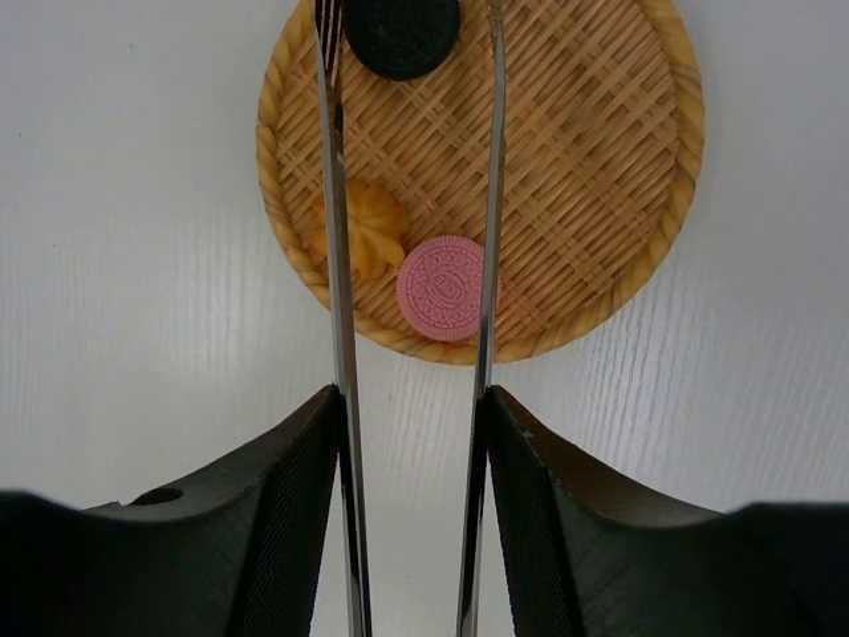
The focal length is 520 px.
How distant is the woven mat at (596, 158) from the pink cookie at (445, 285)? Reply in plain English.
Roughly 8.0 cm.
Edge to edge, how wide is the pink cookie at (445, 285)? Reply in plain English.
Maybe 3.5 cm.
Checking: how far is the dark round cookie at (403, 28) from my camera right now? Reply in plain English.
Close to 19.9 cm.
